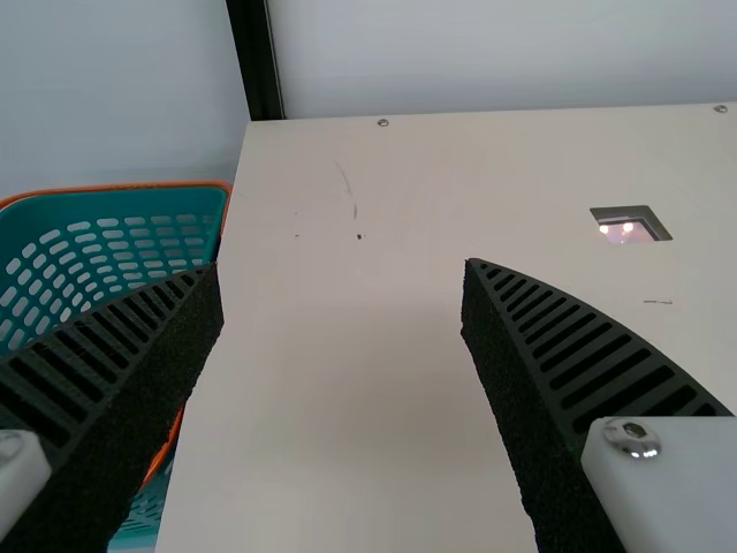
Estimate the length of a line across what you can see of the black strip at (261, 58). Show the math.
Actual span ≈ 3.9 cm
Opposite edges: (240, 62), (273, 56)
Span in the image = √((273 − 240)² + (62 − 56)²) = 34 px
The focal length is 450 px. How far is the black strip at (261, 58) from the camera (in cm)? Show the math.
Depth = focal length × actual span / span in the image = 450 × 3.9 / 34 = 51.6 cm
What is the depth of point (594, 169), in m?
0.492
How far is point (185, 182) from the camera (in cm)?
55.5
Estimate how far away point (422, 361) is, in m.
0.335
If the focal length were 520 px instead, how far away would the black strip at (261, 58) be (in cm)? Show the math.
Depth = focal length × actual span / span in the image = 520 × 3.9 / 34 = 59.6 cm
